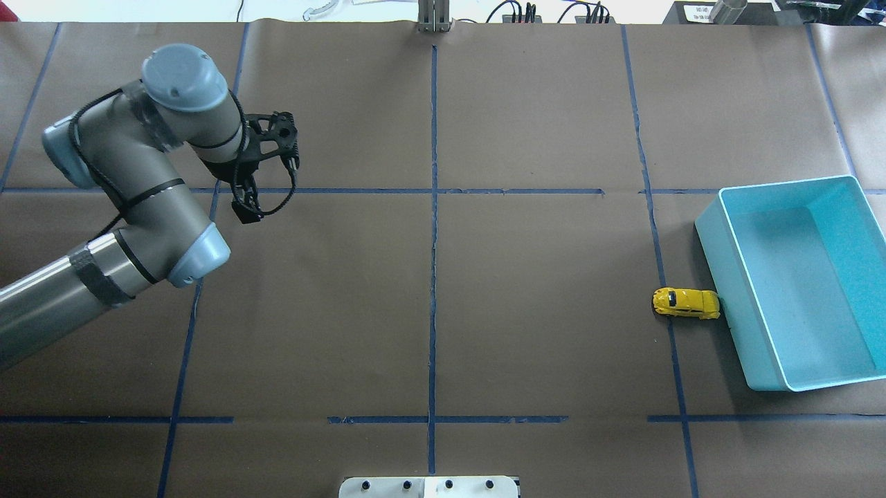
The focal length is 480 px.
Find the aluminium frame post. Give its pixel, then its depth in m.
(432, 15), 0.990 m
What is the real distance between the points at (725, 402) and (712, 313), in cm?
14.0
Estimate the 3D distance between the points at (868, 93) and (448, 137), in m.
0.859
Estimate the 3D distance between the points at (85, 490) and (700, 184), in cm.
112.8
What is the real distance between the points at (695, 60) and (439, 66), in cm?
53.6
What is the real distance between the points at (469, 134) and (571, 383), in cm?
49.3
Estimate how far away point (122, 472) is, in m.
0.723
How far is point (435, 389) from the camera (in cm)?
77.3
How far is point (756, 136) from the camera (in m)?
0.943
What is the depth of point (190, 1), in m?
1.195
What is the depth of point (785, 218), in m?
0.880
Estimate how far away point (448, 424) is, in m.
0.757
